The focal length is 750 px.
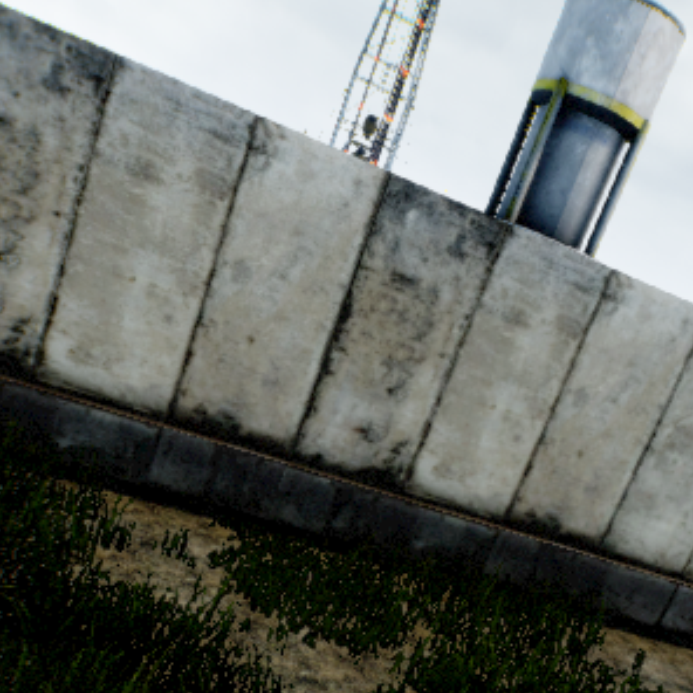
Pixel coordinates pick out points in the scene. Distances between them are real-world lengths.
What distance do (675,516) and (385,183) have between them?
4912 millimetres

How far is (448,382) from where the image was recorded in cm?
765

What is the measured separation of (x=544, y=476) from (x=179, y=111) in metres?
5.00

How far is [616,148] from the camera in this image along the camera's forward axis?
25.5 metres

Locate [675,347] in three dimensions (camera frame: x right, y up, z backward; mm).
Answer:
(3523, -12, -7748)

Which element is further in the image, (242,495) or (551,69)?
(551,69)

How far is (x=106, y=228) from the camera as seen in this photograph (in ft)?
23.5

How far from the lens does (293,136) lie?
7140 mm

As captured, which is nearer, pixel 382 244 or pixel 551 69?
pixel 382 244

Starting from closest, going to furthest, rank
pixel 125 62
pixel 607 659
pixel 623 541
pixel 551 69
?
pixel 125 62 < pixel 607 659 < pixel 623 541 < pixel 551 69

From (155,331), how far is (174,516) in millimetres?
1814

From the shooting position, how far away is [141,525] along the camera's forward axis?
7097mm

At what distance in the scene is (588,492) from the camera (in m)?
7.99

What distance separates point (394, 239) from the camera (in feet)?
24.1

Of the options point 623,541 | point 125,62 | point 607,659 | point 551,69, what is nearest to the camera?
point 125,62

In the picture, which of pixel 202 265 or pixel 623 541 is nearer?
pixel 202 265

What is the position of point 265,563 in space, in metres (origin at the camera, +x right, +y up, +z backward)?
(-0.72, -1.97, -6.69)

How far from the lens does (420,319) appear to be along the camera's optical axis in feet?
24.6

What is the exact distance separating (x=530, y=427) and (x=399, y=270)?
2162 millimetres

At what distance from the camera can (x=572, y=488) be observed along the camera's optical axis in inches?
314

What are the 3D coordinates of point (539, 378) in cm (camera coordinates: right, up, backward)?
(204, -34, -771)

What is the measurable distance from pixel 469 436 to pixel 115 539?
357cm

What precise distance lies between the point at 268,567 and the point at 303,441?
1416 mm
